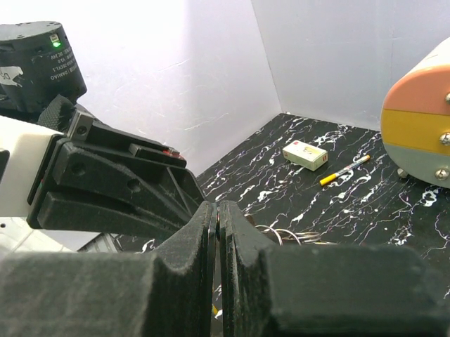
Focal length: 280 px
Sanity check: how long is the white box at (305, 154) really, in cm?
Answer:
That's around 11.5 cm.
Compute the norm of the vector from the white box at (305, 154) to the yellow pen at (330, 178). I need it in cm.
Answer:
They're about 9.6 cm apart.
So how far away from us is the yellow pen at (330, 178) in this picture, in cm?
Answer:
Roughly 65.8 cm from the viewpoint.
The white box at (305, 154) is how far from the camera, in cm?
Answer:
It's roughly 72.0 cm from the lens.
